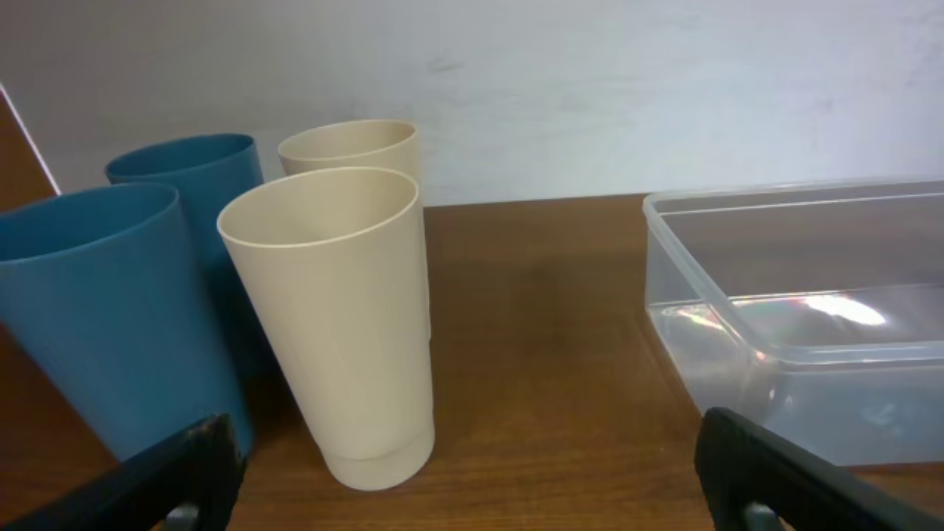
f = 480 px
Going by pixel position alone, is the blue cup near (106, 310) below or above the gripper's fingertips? above
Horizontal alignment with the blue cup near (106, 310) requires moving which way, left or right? left
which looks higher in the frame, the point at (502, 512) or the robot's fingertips the robot's fingertips
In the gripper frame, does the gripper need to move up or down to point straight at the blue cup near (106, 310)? down
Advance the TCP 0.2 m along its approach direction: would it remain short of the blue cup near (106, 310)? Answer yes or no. no
